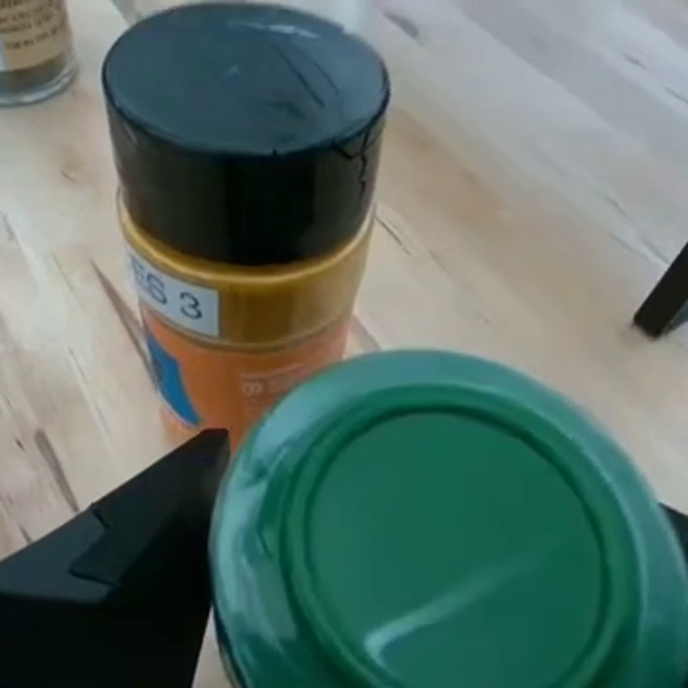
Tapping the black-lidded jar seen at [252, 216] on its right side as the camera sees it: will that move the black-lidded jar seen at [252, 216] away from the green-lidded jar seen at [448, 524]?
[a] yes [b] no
a
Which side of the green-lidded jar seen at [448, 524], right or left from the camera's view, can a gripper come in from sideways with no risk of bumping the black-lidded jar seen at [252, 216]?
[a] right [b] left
a
